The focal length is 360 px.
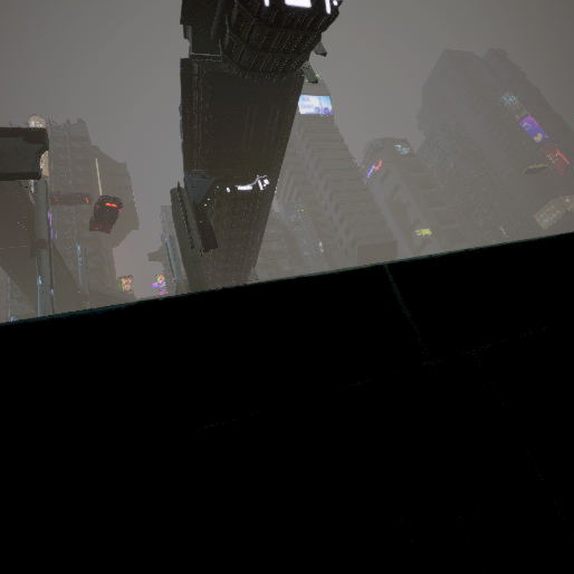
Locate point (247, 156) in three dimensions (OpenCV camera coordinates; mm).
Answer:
(-2133, -7275, 20356)

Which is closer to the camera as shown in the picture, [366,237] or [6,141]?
[6,141]

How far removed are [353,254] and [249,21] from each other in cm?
5952

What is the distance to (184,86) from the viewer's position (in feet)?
55.1

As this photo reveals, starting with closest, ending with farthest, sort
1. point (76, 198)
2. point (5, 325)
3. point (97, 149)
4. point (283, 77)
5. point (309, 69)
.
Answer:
point (5, 325)
point (283, 77)
point (309, 69)
point (76, 198)
point (97, 149)

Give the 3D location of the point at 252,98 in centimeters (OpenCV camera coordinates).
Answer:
(-155, -895, 1742)

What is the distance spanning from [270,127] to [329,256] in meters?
54.8

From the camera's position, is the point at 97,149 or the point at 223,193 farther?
the point at 97,149

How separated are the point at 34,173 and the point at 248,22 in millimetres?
13455

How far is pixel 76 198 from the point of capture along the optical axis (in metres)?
43.4

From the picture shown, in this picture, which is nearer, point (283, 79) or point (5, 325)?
point (5, 325)

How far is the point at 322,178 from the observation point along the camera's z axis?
254ft

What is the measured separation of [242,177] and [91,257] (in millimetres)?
49866

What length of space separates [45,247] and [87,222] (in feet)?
109

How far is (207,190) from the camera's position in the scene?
63.1ft

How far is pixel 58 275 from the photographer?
43335 millimetres

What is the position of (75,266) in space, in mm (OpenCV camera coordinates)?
(-33147, -3257, 57428)

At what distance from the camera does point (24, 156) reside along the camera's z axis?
1875 cm

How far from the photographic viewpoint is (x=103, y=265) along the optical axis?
194ft

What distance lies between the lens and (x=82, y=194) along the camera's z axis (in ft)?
142

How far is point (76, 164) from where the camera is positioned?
68885 millimetres

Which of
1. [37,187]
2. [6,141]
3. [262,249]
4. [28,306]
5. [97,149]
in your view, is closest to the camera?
[6,141]

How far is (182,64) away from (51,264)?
24.2 meters
